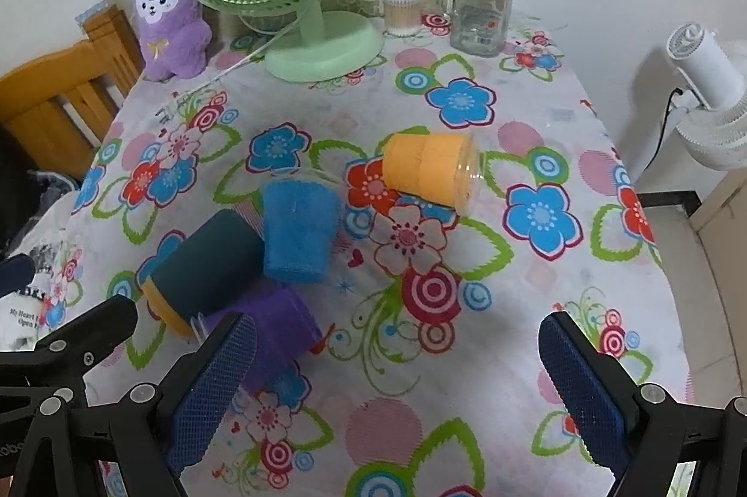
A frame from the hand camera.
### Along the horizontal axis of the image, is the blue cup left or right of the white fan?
left

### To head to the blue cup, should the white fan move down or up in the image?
down

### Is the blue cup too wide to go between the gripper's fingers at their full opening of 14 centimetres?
nope

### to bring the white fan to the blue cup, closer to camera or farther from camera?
closer

